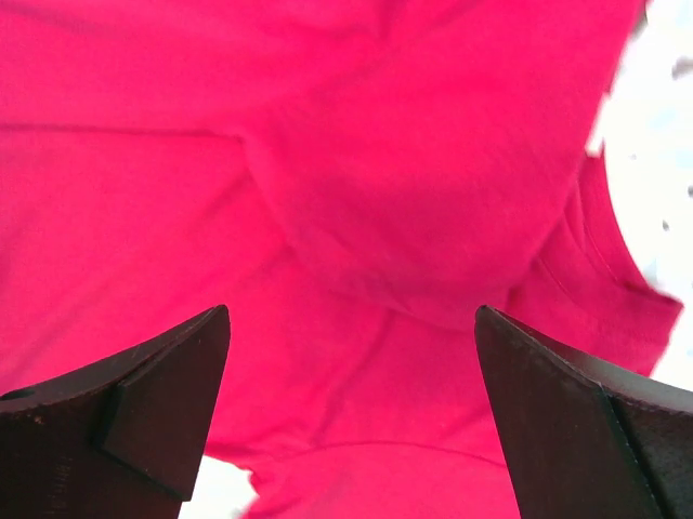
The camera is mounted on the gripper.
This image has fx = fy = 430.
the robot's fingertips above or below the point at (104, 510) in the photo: above
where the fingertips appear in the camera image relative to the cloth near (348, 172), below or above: below
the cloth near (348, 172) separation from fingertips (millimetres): 96
